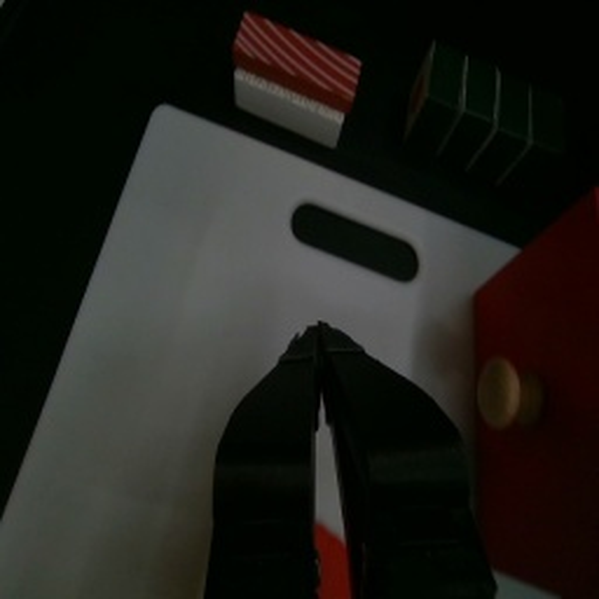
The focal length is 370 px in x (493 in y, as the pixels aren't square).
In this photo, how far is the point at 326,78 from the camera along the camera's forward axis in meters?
0.243

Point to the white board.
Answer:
(188, 281)

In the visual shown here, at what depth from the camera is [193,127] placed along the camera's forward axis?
255mm

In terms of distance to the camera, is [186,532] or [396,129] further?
[396,129]

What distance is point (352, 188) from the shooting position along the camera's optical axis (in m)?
0.262

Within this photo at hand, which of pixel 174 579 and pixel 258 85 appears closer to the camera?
pixel 174 579

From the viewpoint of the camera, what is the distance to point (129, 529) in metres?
0.182

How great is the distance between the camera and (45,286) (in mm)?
218

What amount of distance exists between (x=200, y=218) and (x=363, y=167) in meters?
0.122

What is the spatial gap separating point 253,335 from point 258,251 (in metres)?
0.043

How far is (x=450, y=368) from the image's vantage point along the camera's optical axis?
0.769 ft

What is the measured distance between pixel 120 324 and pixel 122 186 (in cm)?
7.3

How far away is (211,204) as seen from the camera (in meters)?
0.241

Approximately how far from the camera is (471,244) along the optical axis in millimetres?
263

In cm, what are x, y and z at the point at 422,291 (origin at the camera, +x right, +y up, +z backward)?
(8.4, 0.4, -24.7)

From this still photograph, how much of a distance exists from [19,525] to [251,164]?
20.0 cm

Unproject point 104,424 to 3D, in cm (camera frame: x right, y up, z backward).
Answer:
(-10.4, -5.0, -19.5)

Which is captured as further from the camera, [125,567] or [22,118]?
[22,118]
